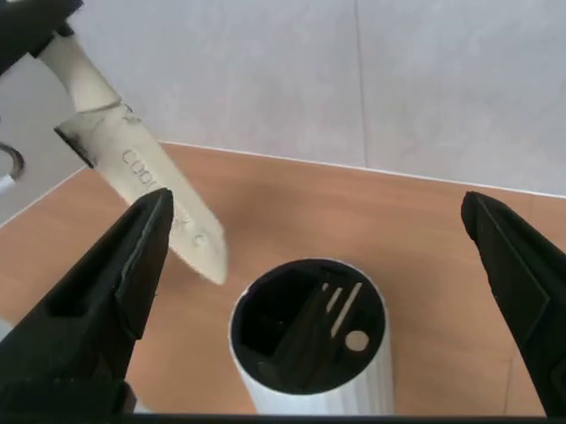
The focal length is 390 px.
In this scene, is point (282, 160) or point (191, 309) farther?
point (282, 160)

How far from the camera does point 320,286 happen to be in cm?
37.2

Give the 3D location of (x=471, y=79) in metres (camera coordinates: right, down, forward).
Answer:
(0.307, -0.216, 0.617)

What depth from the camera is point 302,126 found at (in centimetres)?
84.6

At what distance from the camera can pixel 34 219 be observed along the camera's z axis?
38.28 inches

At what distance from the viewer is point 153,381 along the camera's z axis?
0.555 m

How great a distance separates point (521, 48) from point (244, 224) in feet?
1.825

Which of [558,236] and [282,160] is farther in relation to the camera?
[282,160]

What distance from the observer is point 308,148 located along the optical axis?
88.3 centimetres

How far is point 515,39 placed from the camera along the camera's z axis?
551 millimetres

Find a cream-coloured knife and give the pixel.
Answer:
[140, 171]

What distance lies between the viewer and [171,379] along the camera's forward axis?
1.804 ft

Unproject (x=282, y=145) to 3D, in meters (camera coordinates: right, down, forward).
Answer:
(0.000, -0.158, 0.913)

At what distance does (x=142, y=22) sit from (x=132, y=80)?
0.606 ft

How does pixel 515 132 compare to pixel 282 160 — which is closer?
pixel 515 132

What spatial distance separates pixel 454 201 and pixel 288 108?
39.0 centimetres

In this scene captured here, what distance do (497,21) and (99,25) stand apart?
86.7 centimetres

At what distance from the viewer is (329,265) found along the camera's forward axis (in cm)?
38.8
